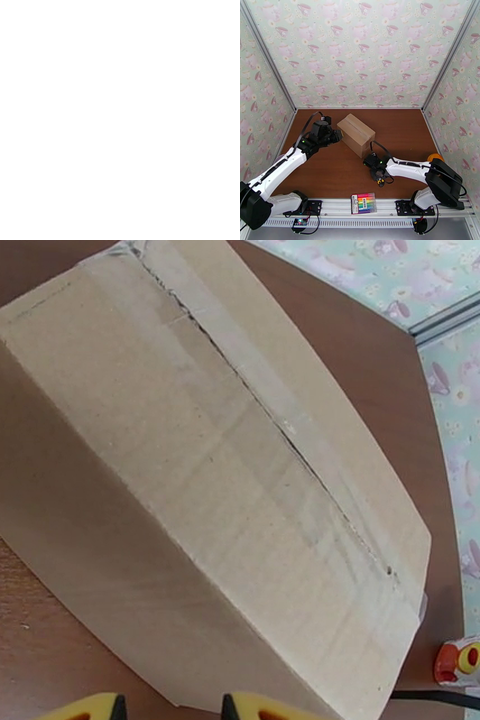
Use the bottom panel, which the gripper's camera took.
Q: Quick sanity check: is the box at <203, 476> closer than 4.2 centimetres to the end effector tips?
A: No.
